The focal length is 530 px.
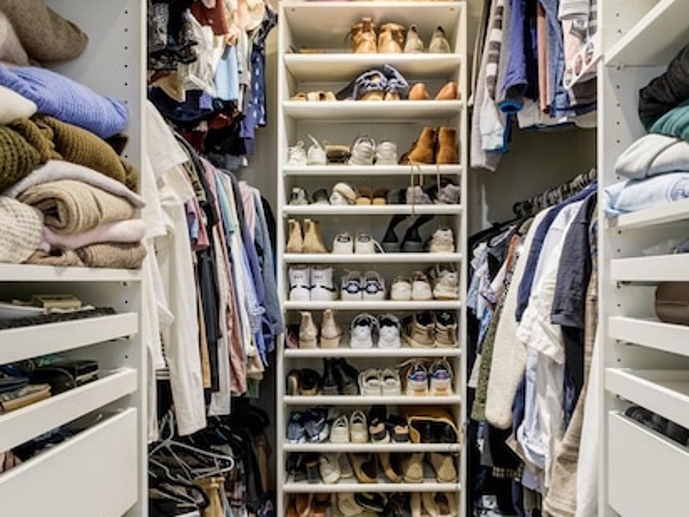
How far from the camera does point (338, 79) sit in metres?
2.23

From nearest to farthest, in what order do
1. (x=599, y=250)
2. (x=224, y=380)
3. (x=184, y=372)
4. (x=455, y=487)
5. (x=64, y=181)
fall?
(x=64, y=181) → (x=599, y=250) → (x=184, y=372) → (x=224, y=380) → (x=455, y=487)

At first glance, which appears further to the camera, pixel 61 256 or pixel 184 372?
pixel 184 372

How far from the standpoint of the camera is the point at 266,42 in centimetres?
232

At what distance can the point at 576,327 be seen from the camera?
108cm

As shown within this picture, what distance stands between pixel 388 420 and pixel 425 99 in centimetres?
122

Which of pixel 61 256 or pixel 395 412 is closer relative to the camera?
pixel 61 256

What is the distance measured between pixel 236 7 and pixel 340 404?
55.1 inches

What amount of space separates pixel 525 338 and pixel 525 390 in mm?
166

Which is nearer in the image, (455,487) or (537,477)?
(537,477)

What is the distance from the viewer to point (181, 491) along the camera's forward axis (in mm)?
1400

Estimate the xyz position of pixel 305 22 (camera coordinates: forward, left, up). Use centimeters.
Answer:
(209, 15, 90)

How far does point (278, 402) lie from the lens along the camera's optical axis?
192 cm

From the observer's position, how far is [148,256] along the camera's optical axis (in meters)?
1.03

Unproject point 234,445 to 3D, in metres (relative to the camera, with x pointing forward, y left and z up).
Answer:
(1.88, 0.39, -0.67)

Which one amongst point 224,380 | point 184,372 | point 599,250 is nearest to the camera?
point 599,250

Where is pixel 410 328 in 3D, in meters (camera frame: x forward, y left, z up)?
(2.05, -0.26, -0.28)

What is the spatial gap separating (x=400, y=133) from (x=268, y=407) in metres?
1.31

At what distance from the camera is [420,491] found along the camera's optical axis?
6.30 feet

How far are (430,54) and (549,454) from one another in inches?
56.7

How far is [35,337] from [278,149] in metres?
1.40

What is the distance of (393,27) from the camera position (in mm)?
2022

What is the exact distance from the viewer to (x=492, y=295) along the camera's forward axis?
1.70 m
